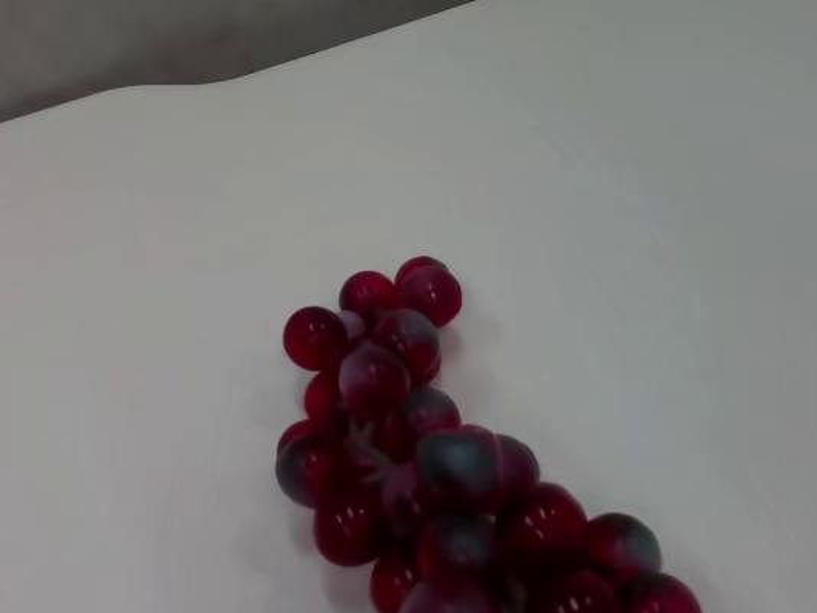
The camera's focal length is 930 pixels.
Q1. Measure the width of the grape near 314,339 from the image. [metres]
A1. Close to 0.02 m.

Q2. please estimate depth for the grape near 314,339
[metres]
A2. Looks like 0.26 m.

